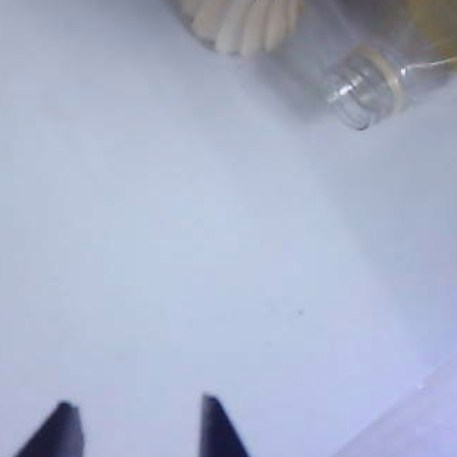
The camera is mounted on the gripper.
**Question:** How much approach distance remains between the fingertips and the bottle near <446, 35>?
(A) 182 mm
(B) 97 mm
(C) 52 mm
**Answer:** (A) 182 mm

**Question:** Could you work out how far sideways the hand has to go to line up with the bottle near <446, 35>?
(A) left 103 mm
(B) right 103 mm
**Answer:** (B) right 103 mm

